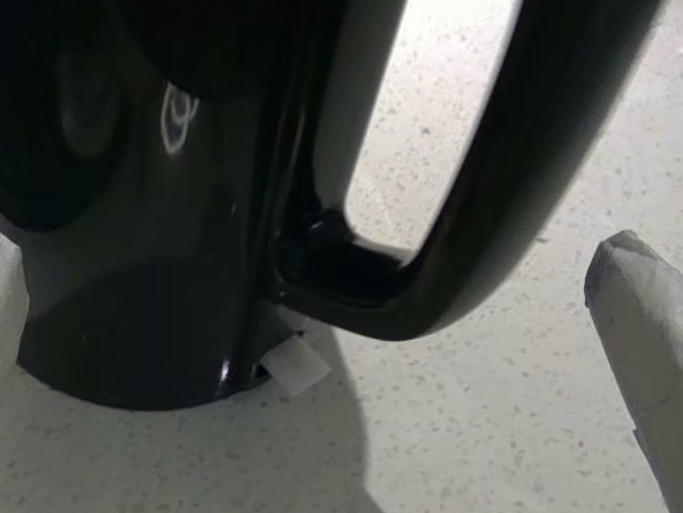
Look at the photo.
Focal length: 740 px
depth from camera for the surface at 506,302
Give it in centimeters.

The camera is separated from the surface at 506,302 by 34 cm.

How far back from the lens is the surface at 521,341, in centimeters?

From the lens, the surface at 521,341 is about 32 cm away.

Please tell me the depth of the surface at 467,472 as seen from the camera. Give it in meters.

The camera is separated from the surface at 467,472 by 0.28 m.

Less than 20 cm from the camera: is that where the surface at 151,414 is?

No.

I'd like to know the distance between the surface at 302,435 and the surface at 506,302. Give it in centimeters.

The distance from the surface at 302,435 to the surface at 506,302 is 12 cm.

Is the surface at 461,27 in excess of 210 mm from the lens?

Yes.

